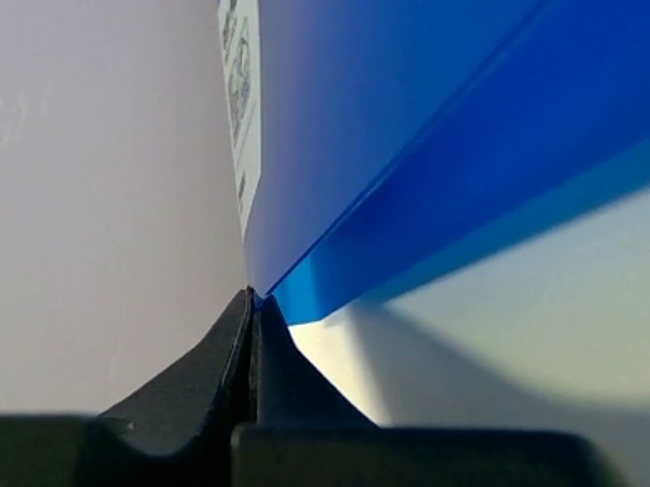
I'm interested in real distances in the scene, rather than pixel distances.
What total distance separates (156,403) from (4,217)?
7.10 inches

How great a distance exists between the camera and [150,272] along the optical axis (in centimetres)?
24.4

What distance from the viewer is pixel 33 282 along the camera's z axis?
23.2cm

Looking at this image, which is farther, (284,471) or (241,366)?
(241,366)

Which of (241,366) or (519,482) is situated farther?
(241,366)

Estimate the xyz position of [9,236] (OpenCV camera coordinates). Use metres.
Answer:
(-0.117, -0.003, 0.232)

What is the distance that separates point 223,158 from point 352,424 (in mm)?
192

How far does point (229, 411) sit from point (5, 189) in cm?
19.0

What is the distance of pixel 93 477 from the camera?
0.036 m

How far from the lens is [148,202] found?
0.249 m

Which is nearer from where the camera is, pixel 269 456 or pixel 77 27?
pixel 269 456

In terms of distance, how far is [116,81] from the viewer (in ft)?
0.835

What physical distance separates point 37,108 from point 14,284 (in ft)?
0.226

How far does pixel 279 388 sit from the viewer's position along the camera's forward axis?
0.091 metres

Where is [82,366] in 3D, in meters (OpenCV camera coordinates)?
(-0.088, 0.045, 0.231)

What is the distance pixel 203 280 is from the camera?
0.249 meters

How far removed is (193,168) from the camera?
25.6 centimetres
